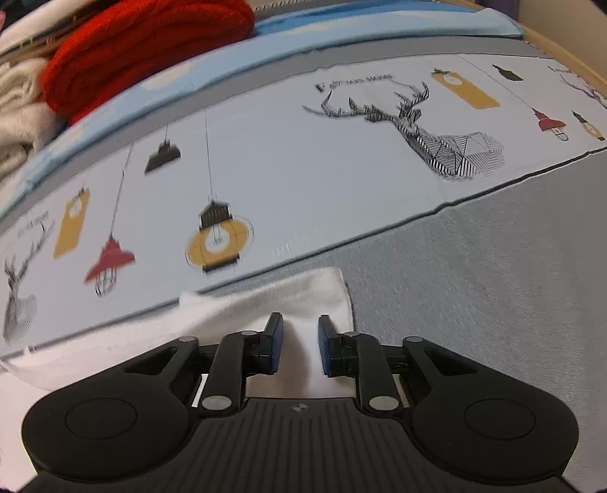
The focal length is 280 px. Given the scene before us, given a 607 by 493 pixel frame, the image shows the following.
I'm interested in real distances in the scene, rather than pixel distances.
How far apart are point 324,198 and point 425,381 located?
0.654ft

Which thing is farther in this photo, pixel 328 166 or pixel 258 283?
pixel 328 166

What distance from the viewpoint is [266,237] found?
0.767 ft

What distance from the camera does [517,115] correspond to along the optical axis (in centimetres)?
27.4

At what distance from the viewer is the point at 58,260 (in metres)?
0.277

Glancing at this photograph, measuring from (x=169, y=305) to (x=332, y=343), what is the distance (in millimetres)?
168

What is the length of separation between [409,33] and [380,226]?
53.3 cm

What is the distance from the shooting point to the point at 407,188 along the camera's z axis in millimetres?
236

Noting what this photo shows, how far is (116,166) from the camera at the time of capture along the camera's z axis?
0.356 m

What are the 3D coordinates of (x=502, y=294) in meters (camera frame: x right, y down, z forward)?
(0.150, 0.030, 0.172)

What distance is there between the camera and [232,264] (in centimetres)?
22.6

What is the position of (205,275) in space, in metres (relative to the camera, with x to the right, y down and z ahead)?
(-0.079, 0.018, 0.225)

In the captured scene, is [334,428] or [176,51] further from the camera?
[176,51]

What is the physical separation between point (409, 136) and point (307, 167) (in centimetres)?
11.7

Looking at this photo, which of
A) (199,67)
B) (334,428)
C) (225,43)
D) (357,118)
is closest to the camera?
(334,428)

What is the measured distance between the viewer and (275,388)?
14.4 centimetres

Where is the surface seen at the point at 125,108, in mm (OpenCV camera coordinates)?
(-363, -302, 449)

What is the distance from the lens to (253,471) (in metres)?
0.038

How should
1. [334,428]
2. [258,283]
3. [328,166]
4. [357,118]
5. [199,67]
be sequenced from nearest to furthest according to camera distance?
[334,428] < [258,283] < [328,166] < [357,118] < [199,67]

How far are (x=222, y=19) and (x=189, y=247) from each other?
0.584 metres

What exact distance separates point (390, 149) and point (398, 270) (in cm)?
13.6

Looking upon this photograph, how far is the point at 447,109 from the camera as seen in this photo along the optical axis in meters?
0.291

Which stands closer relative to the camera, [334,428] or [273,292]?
[334,428]
